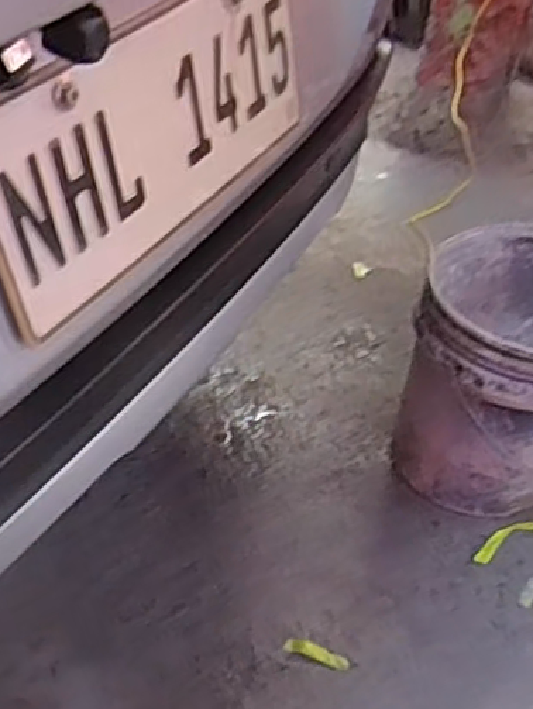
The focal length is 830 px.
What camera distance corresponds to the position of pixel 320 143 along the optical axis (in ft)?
2.873

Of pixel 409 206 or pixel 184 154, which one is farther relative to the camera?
pixel 409 206

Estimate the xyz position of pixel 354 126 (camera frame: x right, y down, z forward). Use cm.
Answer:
(8.9, -23.2, 96.3)

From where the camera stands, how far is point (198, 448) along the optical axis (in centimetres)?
128.6

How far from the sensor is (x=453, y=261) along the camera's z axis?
1.251 metres

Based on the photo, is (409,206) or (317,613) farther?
(409,206)

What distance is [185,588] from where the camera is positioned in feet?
3.591

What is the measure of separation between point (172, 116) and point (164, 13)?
61mm

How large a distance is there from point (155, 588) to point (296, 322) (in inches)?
24.68

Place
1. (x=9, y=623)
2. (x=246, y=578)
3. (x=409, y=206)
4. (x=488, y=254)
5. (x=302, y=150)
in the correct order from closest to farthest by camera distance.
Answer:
(x=302, y=150) → (x=9, y=623) → (x=246, y=578) → (x=488, y=254) → (x=409, y=206)

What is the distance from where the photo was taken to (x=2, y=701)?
939mm

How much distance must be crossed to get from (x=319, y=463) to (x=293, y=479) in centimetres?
5.5

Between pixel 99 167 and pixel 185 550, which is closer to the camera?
pixel 99 167

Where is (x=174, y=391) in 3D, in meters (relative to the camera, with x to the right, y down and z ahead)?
(-0.084, 0.035, 0.747)

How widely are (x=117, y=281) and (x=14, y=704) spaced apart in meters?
0.619

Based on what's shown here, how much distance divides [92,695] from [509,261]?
838 millimetres

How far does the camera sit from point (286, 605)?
3.583 feet

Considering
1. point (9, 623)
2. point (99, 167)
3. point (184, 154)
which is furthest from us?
point (9, 623)

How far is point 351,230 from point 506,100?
1.763 ft

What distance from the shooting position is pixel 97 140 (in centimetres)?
55.2

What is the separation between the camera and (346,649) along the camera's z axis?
3.416 ft

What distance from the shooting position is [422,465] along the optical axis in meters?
1.235

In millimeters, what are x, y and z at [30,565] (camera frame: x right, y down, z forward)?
(-313, 277, 1041)
